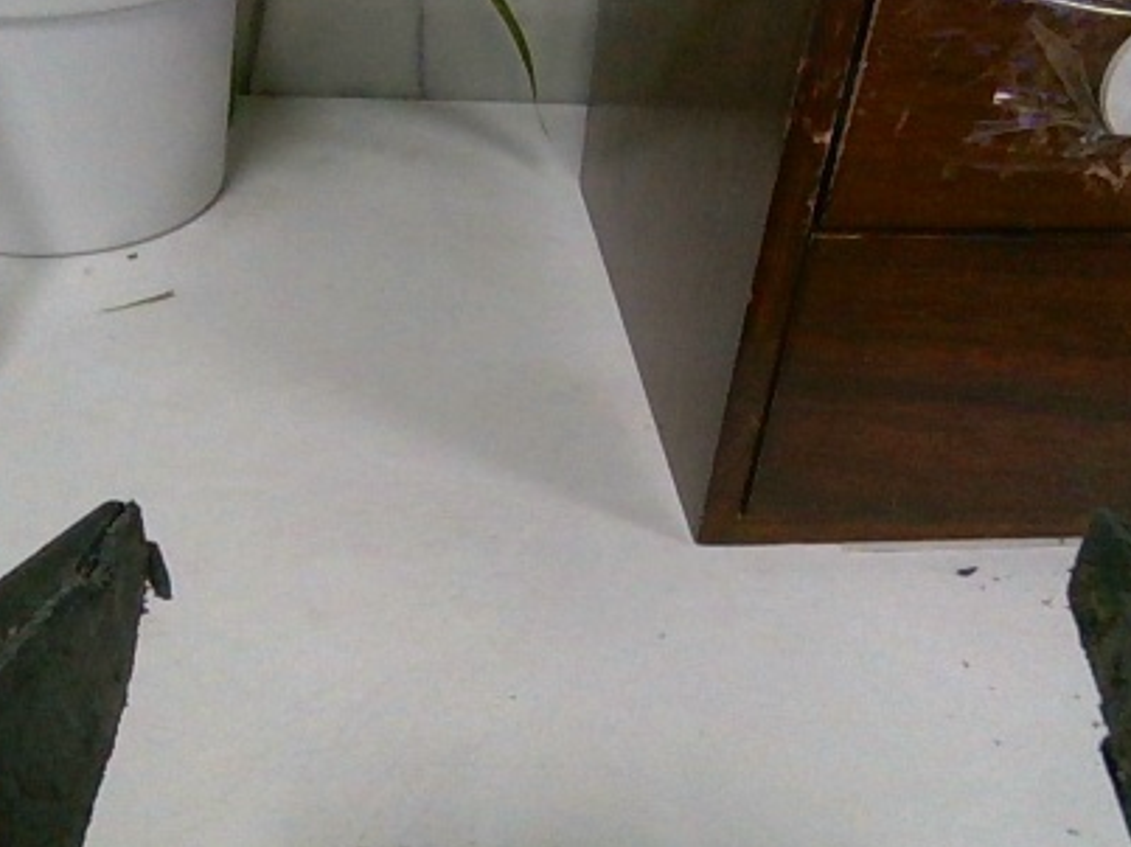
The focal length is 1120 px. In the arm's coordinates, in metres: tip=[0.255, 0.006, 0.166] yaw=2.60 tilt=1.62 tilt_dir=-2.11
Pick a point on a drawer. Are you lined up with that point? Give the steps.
Drawer: pixel (997, 26)
Going straight down, the gripper lands: below the picture
Offset right in the picture ≈ 0.103 m
Offset up in the picture ≈ 0.172 m
Picture right, in the arm's axes = (cos(yaw), sin(yaw)) = (cos(2.60), sin(2.60)) = (-0.857, 0.516)
Picture up, in the arm's axes = (-sin(yaw), cos(yaw)) = (-0.516, -0.857)
Move = offset right × picture right + offset up × picture up = 0.103 × (-0.857, 0.516) + 0.172 × (-0.516, -0.857) = (-0.177, -0.094) m
Goal = tip + move = (0.255, 0.006) + (-0.177, -0.094) = (0.078, -0.088) m
Length of the move = √((-0.177)² + (-0.094)²) = 0.200 m
Lined up (within 0.02 m)? 0.200 ≥ 0.02, so no
